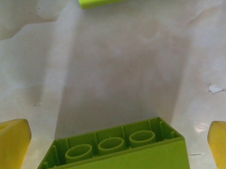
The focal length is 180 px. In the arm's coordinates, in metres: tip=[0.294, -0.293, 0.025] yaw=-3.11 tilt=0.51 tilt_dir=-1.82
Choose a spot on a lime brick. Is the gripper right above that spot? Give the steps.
Lime brick: at (125, 154)
Going straight down, the gripper lands at: (119, 129)
Error right in the picture ~ 0.000 m
Error up in the picture ~ -0.004 m
Picture right, in the arm's axes = (cos(yaw), sin(yaw)) = (cos(-3.11), sin(-3.11)) = (-1.000, -0.032)
Picture up, in the arm's axes = (-sin(yaw), cos(yaw)) = (0.032, -1.000)
Move = error right * picture right + error up * picture up = 0.000 * (-1.000, -0.032) + (-0.004) * (0.032, -1.000) = (0.000, 0.004) m
New position = tip + move = (0.294, -0.293) + (0.000, 0.004) = (0.294, -0.289) m
Distance to move = sqrt(0.000**2 + 0.004**2) = 0.004 m
Lined up (within 0.02 m)? 0.004 < 0.02, so yes
